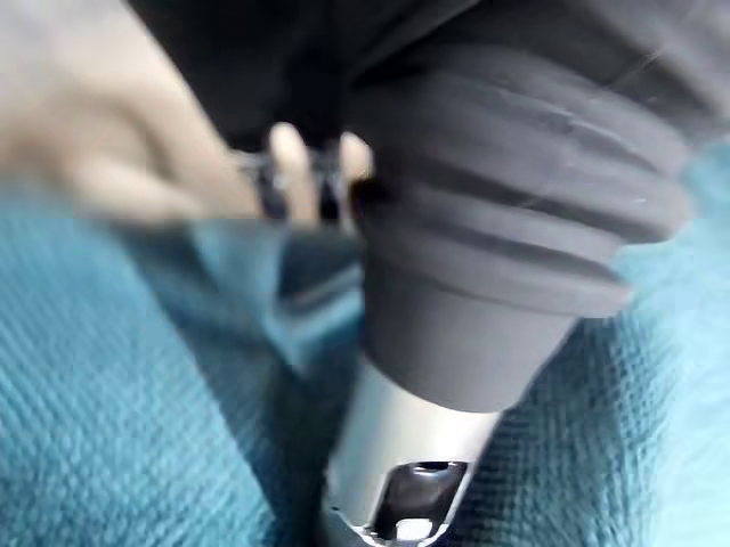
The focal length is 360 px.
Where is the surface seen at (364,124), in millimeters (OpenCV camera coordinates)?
(-2, -30, 63)

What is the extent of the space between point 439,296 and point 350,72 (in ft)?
0.145

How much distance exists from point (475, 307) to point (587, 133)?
3.1cm

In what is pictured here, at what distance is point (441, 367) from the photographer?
63mm

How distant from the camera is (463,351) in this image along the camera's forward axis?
62 mm

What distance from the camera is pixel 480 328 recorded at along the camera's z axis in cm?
6.0

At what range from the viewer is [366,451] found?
0.218ft

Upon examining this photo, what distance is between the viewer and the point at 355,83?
6.4 centimetres

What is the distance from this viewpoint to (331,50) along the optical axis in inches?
4.06

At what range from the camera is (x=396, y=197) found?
2.43 inches

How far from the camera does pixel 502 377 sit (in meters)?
0.063

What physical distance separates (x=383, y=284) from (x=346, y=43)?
4.4 cm

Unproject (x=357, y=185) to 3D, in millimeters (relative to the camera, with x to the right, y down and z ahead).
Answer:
(-3, -21, 69)

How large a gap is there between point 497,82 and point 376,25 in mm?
23

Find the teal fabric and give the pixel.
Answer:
(127, 410)
